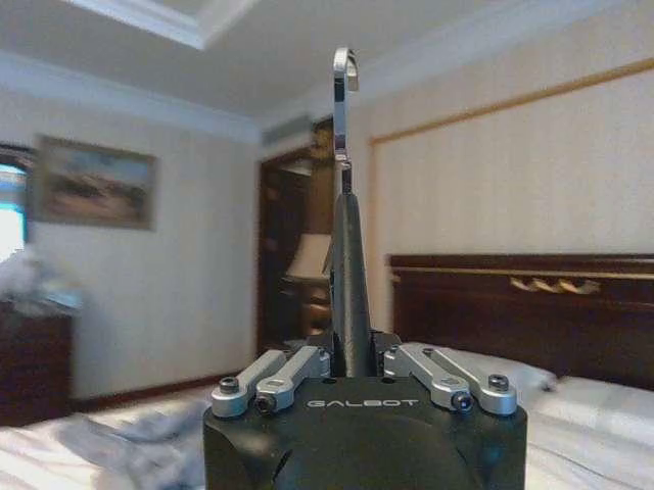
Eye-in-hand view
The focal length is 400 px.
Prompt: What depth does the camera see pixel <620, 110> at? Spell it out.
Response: Six feet

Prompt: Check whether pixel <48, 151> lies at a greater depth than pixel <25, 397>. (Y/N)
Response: Y

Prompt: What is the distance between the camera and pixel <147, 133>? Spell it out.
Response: Eleven feet

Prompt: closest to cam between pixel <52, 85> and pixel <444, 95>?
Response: Pixel <444, 95>

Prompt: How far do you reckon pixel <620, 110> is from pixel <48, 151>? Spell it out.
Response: Eleven feet

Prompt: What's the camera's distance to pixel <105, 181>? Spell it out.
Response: Ten feet

